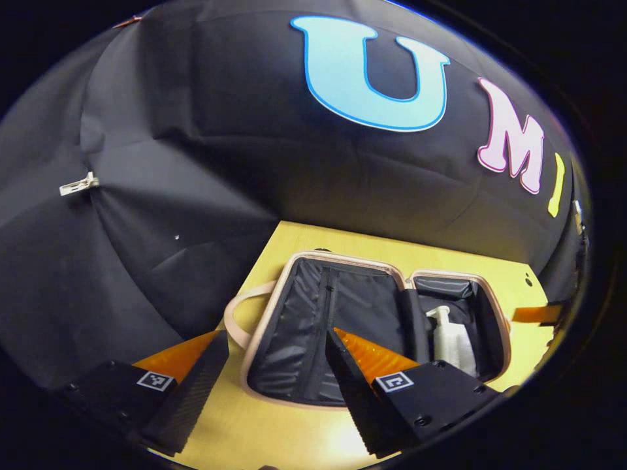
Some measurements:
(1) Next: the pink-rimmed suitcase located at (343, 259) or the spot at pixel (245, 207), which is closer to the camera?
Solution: Of the two, the pink-rimmed suitcase located at (343, 259) and the spot at pixel (245, 207), the one nearest the camera is the pink-rimmed suitcase located at (343, 259).
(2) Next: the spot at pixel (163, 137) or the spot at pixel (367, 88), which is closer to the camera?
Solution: Of the two, the spot at pixel (163, 137) and the spot at pixel (367, 88), the one nearest the camera is the spot at pixel (367, 88).
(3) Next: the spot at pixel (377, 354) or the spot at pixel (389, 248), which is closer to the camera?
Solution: Of the two, the spot at pixel (377, 354) and the spot at pixel (389, 248), the one nearest the camera is the spot at pixel (377, 354).
